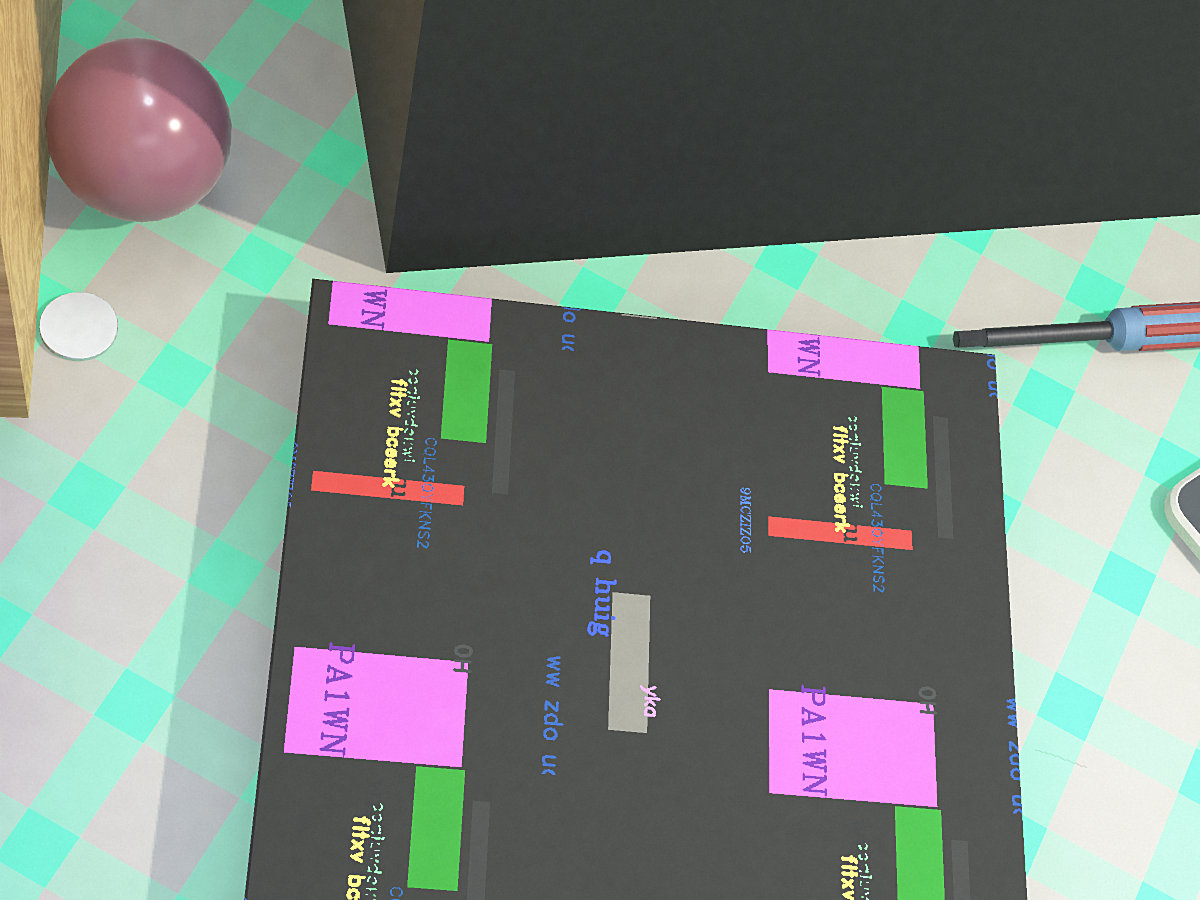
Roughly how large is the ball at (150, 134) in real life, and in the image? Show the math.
True span ≈ 5.5 cm
Edge pixels: (55, 87), (222, 171)
Apparent span = sqrt((222 - 55)^2 + (171 - 87)^2) = 187 px
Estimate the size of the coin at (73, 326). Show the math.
True span ≈ 2.4 cm
Edge pixels: (39, 326), (117, 326)
Apparent span = 117 - 39 = 78 px
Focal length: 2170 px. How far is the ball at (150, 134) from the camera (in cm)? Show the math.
Distance from the camera = focal length * true span / apparent span = 2170 * 5.5 / 187 = 63.8 cm
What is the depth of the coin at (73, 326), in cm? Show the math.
Distance from the camera = focal length * true span / apparent span = 2170 * 2.4 / 78 = 66.8 cm
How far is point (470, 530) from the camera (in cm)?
63.4
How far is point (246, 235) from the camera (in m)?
0.697
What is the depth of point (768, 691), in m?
0.626
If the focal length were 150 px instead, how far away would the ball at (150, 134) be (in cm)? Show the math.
Distance from the camera = focal length * true span / apparent span = 150 * 5.5 / 187 = 4.4 cm
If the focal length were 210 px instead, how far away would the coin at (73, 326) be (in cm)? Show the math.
Distance from the camera = focal length * true span / apparent span = 210 * 2.4 / 78 = 6.5 cm
